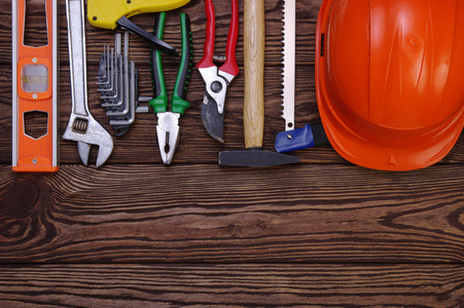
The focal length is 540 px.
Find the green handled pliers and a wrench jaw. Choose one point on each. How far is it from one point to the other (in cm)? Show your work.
Green handled pliers: at (178, 92), depth ≈ 66.7 cm
Wrench jaw: at (88, 138), depth ≈ 67.5 cm
Gap across the image ≈ 12.6 cm
Depth gap = 67.5 − 66.7 = 0.8 cm
Distance = √(gap across the image² + depth gap²) = √(12.6² + 0.8²) = 12.6 cm
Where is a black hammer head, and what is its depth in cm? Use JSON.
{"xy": [254, 158], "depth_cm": 65.8}
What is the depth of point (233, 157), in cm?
66.0
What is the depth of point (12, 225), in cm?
67.6
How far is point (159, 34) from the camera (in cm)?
67.5
